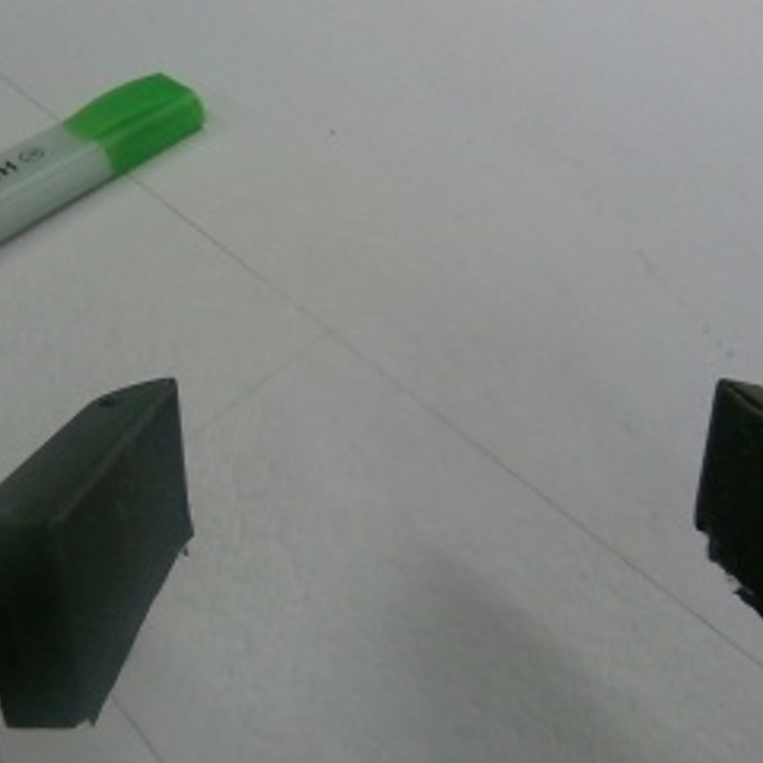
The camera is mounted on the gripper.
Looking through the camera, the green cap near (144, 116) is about 22.0 cm away.
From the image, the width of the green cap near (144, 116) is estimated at 2.5 cm.
